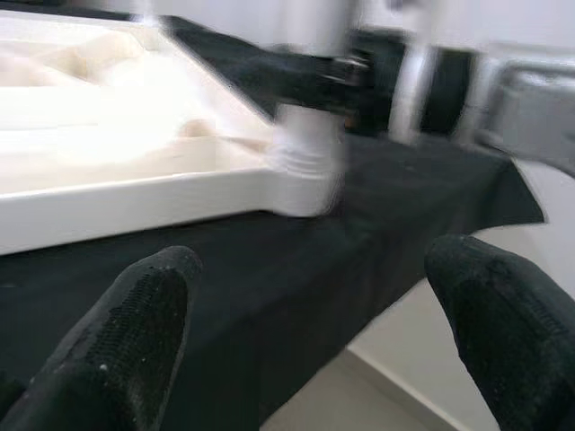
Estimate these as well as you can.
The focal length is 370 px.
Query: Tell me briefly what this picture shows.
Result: A robot gripper's view of a table with a pale tray and a white cylindrical object on it.
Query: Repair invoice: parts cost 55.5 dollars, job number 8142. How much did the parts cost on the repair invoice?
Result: The parts cost 55.5 dollars.
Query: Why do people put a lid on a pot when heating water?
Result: A lid keeps the heat in, so the water boils faster.
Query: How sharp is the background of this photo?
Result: Blurry and out of focus.
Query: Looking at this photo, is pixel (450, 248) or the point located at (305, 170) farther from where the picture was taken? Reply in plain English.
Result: The point located at (305, 170) is farther.
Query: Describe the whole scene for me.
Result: A surface draped in black cloth holds a white or cream tray, with a white cylindrical object by its corner. Two dark, textured gripper fingers reach in from the bottom of the view. Beyond the cloth's edge there are a pale floor and wall, with some blurred light-coloured equipment in the background.
